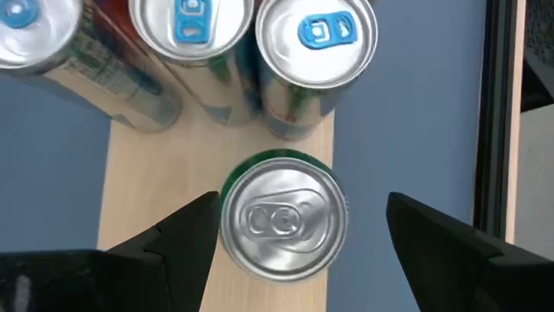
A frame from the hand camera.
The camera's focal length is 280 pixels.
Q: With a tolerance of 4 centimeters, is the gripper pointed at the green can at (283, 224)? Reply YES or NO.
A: YES
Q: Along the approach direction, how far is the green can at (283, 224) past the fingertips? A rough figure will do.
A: around 0.01 meters
